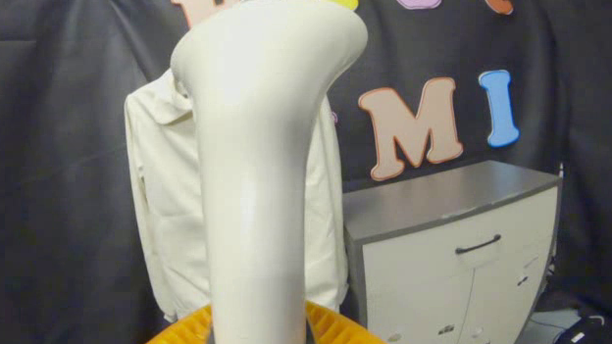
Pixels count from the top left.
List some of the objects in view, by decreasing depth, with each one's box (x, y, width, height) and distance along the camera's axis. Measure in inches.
- orange letter: [358, 77, 106, 104], 36.0 in
- blue letter: [479, 70, 41, 77], 34.0 in
- white jacket: [125, 71, 222, 250], 23.7 in

